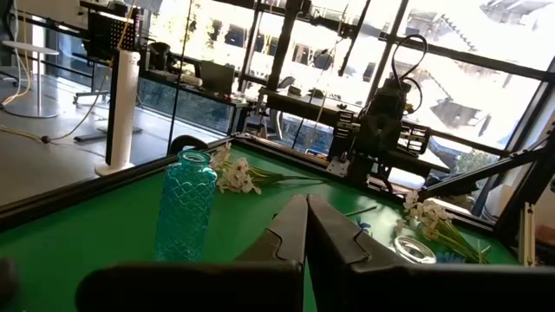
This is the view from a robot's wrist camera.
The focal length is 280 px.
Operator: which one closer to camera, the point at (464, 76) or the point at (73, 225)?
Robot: point at (73, 225)
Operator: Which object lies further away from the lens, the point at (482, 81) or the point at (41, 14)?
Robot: point at (41, 14)
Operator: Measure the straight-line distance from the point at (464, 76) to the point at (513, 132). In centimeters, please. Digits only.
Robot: 80
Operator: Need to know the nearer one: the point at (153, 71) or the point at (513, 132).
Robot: point at (153, 71)
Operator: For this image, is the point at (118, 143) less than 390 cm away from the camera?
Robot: yes
